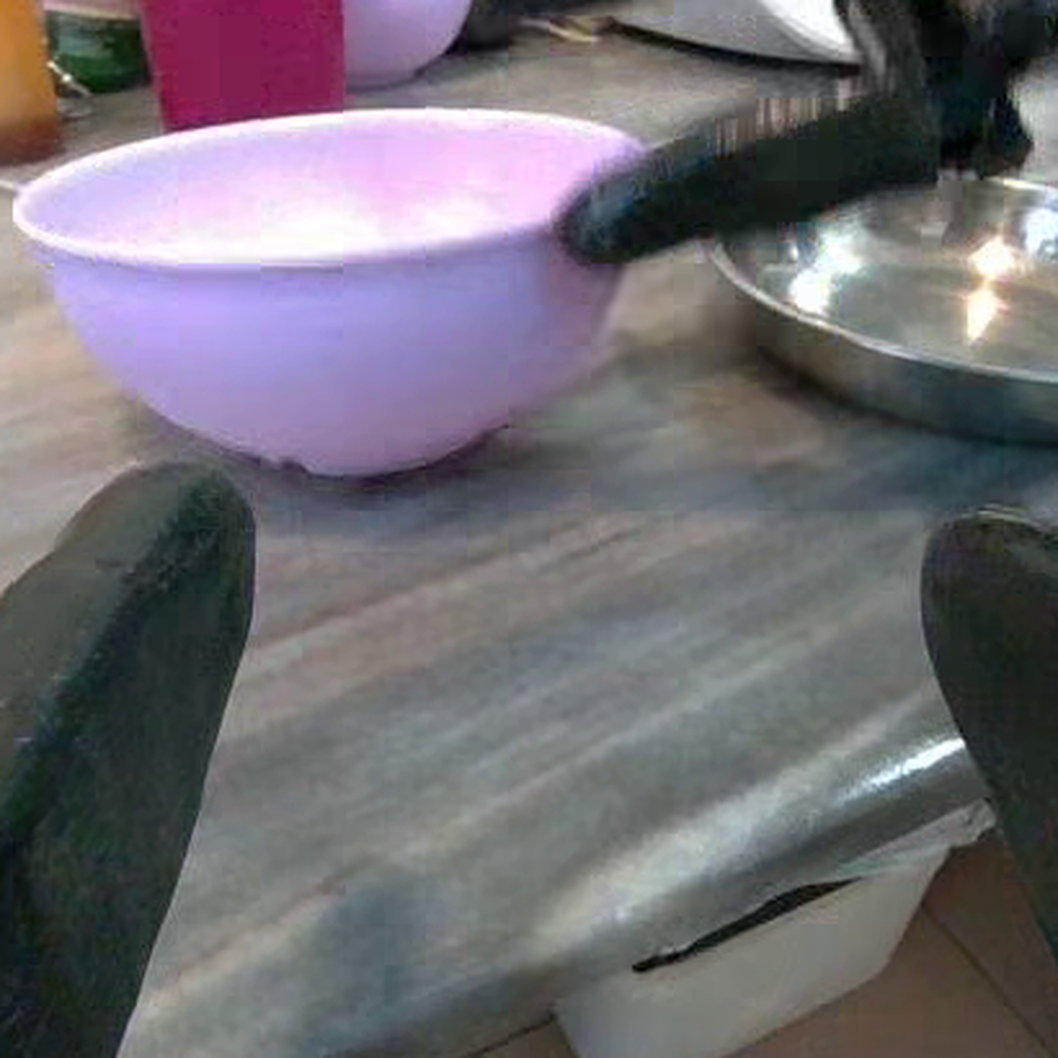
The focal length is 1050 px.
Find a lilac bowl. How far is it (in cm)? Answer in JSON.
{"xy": [339, 295], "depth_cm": 18.0}
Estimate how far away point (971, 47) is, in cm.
18.8
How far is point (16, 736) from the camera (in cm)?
5.9
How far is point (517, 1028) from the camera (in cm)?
15.3
